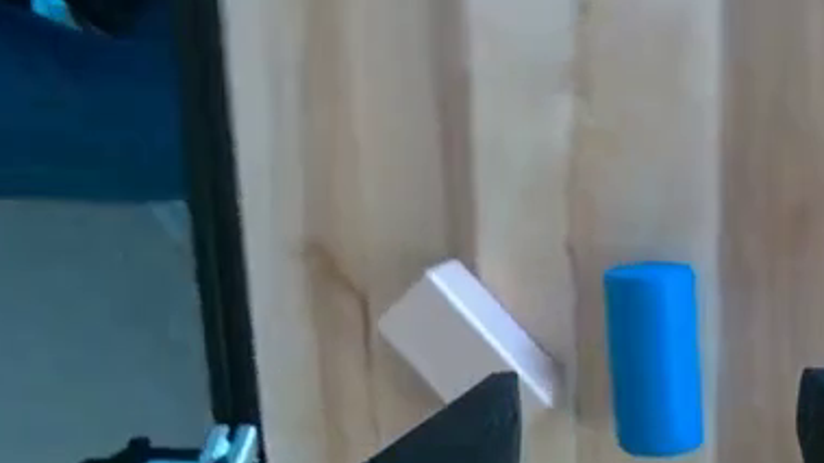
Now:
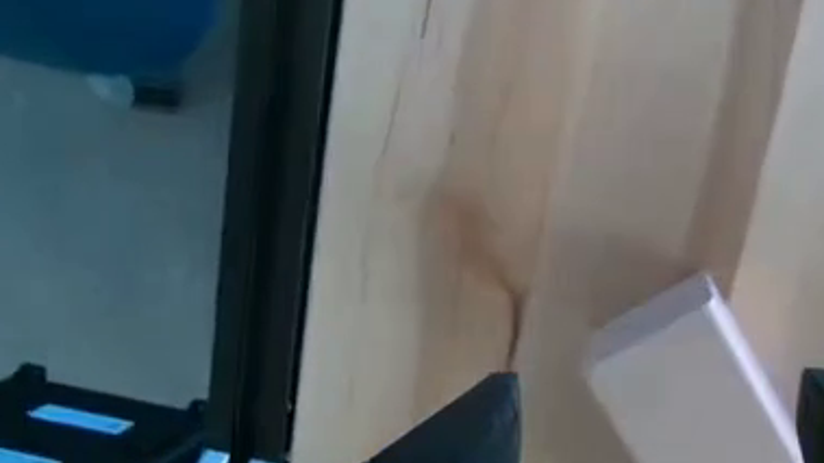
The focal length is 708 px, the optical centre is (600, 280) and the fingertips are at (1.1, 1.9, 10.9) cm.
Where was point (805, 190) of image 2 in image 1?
[504, 198]
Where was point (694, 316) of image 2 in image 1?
[424, 281]
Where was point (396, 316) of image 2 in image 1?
[302, 335]
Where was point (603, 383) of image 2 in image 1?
[394, 333]
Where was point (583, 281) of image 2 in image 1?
[395, 281]
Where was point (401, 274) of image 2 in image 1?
[299, 304]
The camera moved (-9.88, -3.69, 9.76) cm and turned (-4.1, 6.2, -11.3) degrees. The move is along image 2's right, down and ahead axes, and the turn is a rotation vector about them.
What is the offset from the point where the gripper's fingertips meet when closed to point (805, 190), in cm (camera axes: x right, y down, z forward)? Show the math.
Same point in image 1: (504, 198)
Lens distortion: small
With the camera's turn undone = (504, 198) rotated by (4.1, -6.2, 11.3) degrees = (447, 119)
Shift in x = 447 - 805 = -358 px
Pixels from centre = 447 - 600 = -153 px
Depth = (focal length * move right - pixels from centre * move ahead) / shift = (708 * (-9.88) - (-153) * 9.76) / (-358) = (-6995.04 - (-1493.28)) / (-358) = -5501.76 / (-358) = 15.4 cm
Right of the camera = (x - centre x) * depth / focal length = (805 - 600) * 15.4 / 708 = 4.5 cm
Down from the camera = (y - centre y) * depth / focal length = (190 - 280) * 15.4 / 708 = -2.0 cm
From the fingertips = (right, down, depth) - fingertips = (4.5, -2.0, 15.4) - (1.1, 1.9, 10.9) = (3.4, -3.9, 4.5) cm
Would the fingertips close on that exact spot? no
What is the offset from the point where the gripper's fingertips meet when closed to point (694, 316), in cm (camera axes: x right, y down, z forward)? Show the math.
Same point in image 1: (424, 281)
Lens distortion: small
With the camera's turn undone = (424, 281) rotated by (4.1, -6.2, 11.3) degrees = (348, 186)
Shift in x = 348 - 694 = -346 px
Pixels from centre = 348 - 600 = -252 px
Depth = (focal length * move right - pixels from centre * move ahead) / shift = (708 * (-9.88) - (-252) * 9.76) / (-346) = (-6995.04 - (-2459.52)) / (-346) = -4535.52 / (-346) = 13.1 cm
Right of the camera = (x - centre x) * depth / focal length = (694 - 600) * 13.1 / 708 = 1.7 cm
Down from the camera = (y - centre y) * depth / focal length = (316 - 280) * 13.1 / 708 = 0.7 cm
From the fingertips = (right, down, depth) - fingertips = (1.7, 0.7, 13.1) - (1.1, 1.9, 10.9) = (0.6, -1.2, 2.2) cm
Would the fingertips close on that exact spot? no
